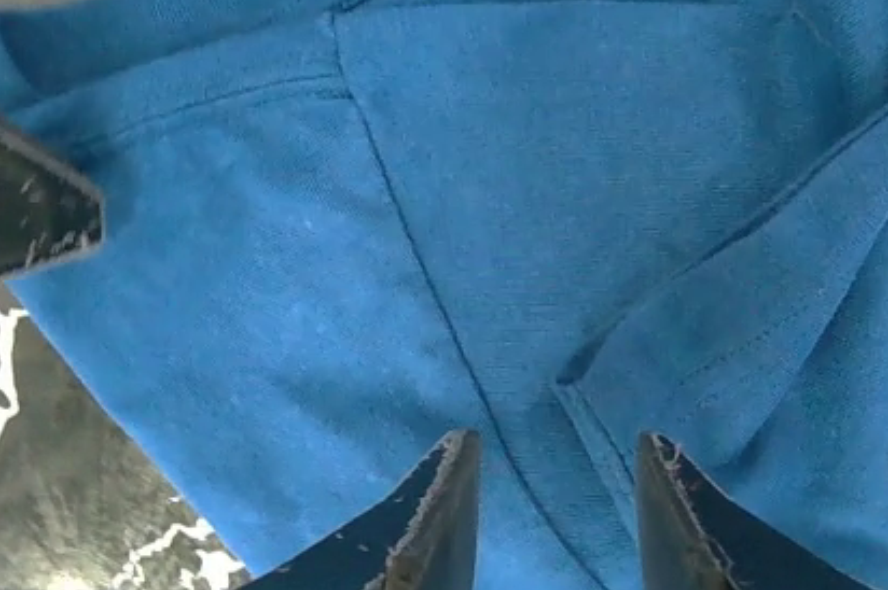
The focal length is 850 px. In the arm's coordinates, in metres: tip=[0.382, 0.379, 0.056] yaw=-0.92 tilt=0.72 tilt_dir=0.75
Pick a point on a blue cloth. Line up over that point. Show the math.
Blue cloth: at (572, 132)
Going straight down, the gripper lands at: (566, 418)
Error right in the image ~ 0.001 m
Error up in the image ~ 0.058 m
Image right, in the arm's axes = (cos(yaw), sin(yaw)) = (cos(-0.92), sin(-0.92)) = (0.606, -0.796)
Image up, in the arm's axes = (-sin(yaw), cos(yaw)) = (0.796, 0.606)
Move = error right * image right + error up * image up = 0.001 * (0.606, -0.796) + 0.058 * (0.796, 0.606) = (0.047, 0.034) m
Goal = tip + move = (0.382, 0.379) + (0.047, 0.034) = (0.429, 0.413) m
Length of the move = sqrt(0.047**2 + 0.034**2) = 0.058 m
Lined up before the move (within 0.02 m)? 0.058 >= 0.02, so no
